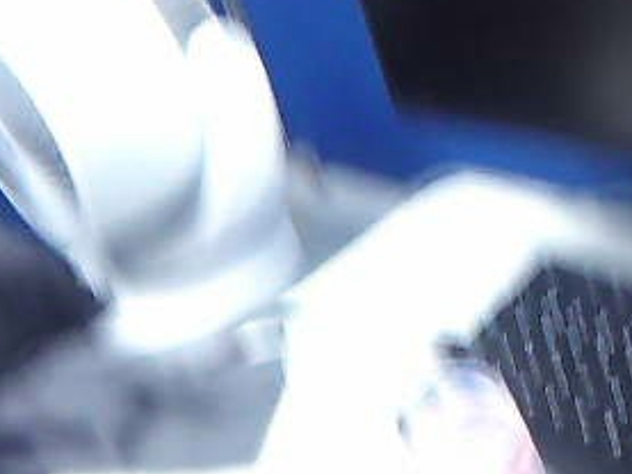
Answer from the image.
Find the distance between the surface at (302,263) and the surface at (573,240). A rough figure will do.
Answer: They're about 23 centimeters apart.
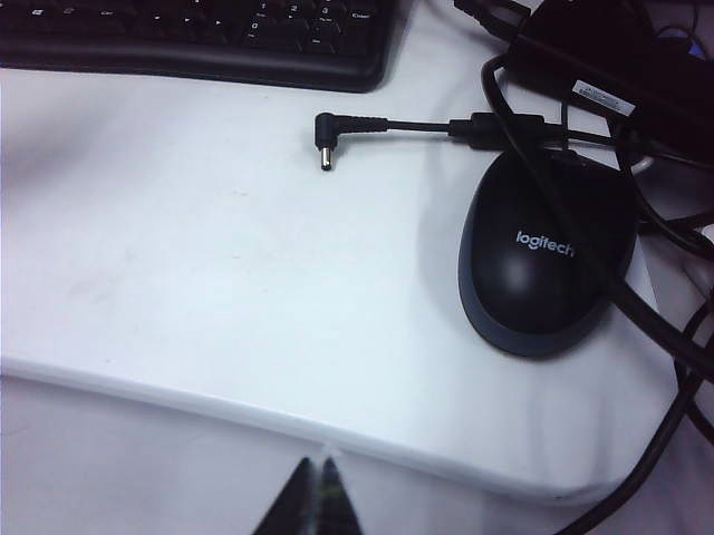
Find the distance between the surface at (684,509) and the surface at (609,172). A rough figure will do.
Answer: They're about 13 centimeters apart.
